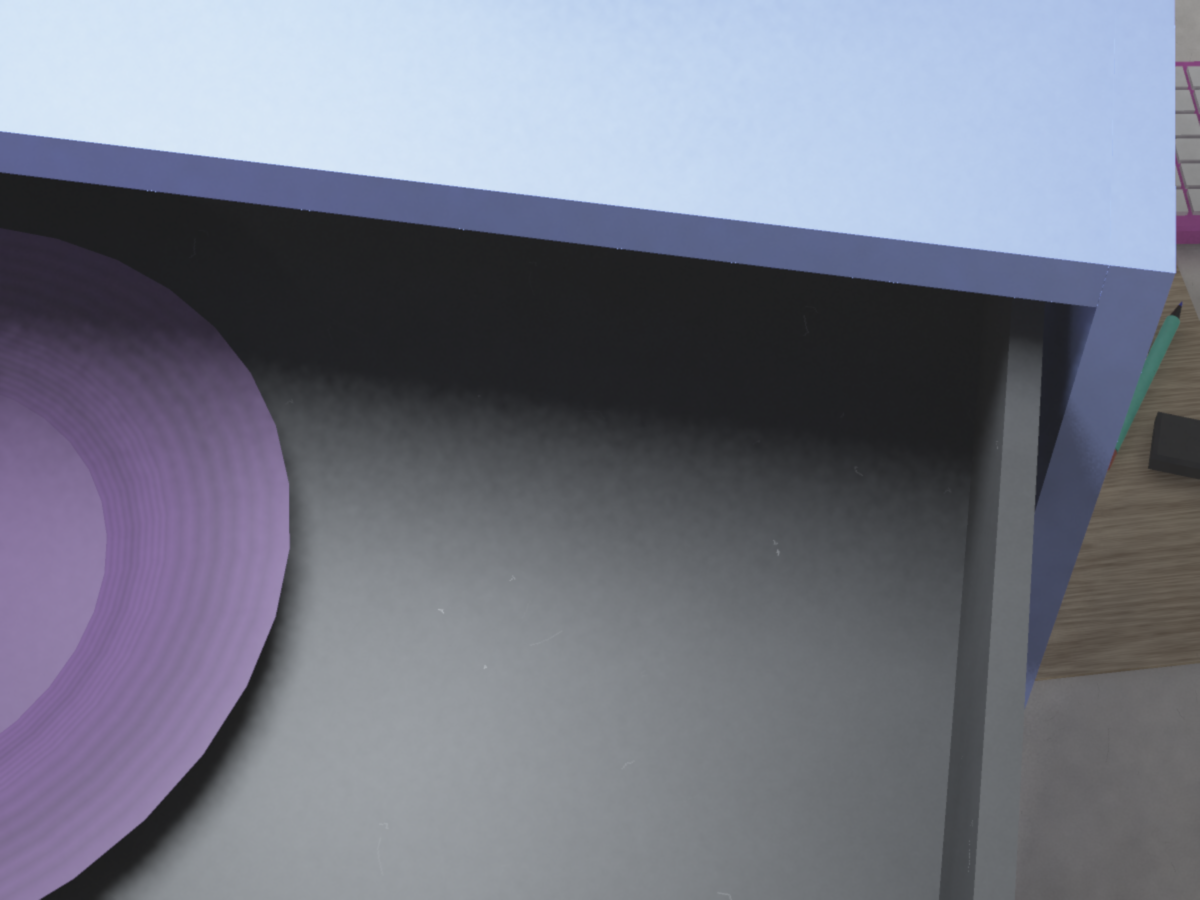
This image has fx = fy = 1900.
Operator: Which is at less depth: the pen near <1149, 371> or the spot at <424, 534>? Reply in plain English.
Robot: From the camera's viewpoint, the closer of the pen near <1149, 371> and the spot at <424, 534> is the spot at <424, 534>.
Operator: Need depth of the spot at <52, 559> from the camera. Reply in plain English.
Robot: From the lens, the spot at <52, 559> is about 0.502 m away.
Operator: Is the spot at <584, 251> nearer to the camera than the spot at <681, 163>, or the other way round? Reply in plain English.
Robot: Between the spot at <681, 163> and the spot at <584, 251>, the one more in the foreground is the spot at <681, 163>.
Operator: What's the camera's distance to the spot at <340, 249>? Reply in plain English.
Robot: In this image, the depth of the spot at <340, 249> is roughly 0.572 m.
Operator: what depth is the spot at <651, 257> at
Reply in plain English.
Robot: From the viewpoint of this photo, the spot at <651, 257> is 0.569 m away.
